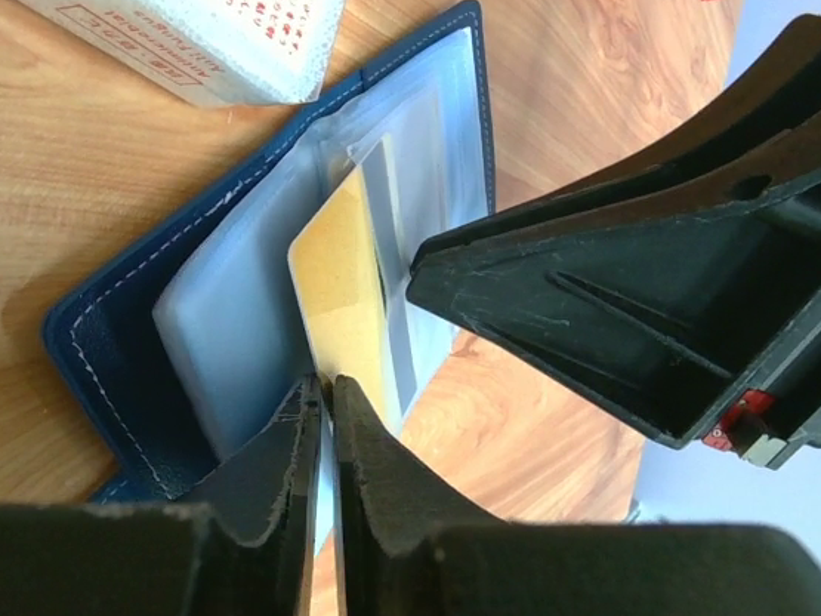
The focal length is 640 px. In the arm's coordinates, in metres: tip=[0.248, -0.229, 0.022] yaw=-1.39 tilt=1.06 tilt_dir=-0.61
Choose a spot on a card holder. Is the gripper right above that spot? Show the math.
Card holder: at (104, 344)
Spot straight below the gripper: (268, 372)
Error right in the image ≈ -0.049 m
Error up in the image ≈ 0.019 m
Image right, in the arm's axes = (cos(yaw), sin(yaw)) = (cos(-1.39), sin(-1.39)) = (0.180, -0.984)
Image up, in the arm's axes = (-sin(yaw), cos(yaw)) = (0.984, 0.180)
Move = error right × image right + error up × image up = -0.049 × (0.180, -0.984) + 0.019 × (0.984, 0.180) = (0.010, 0.052) m
Goal = tip + move = (0.248, -0.229) + (0.010, 0.052) = (0.258, -0.177) m
Length of the move = √(0.010² + 0.052²) = 0.053 m
Lined up (within 0.02 m)? 0.053 ≥ 0.02, so no
